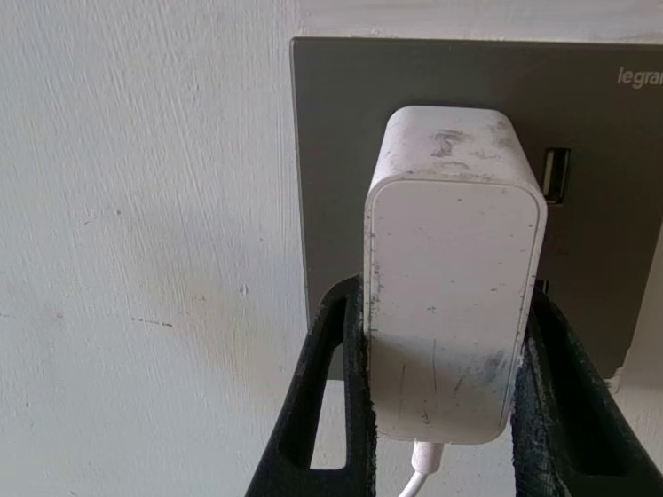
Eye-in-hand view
(1) quick one: does the white adapter move right or left to get to the dark grey square wall socket?
Solution: Right.
(2) Image-space vertical direction needed to move the white adapter onto the dark grey square wall socket: up or down?
Solution: Up.
(3) is the white adapter narrow enough for a gripper opening of 1 centimetre? (yes/no)
Solution: No.
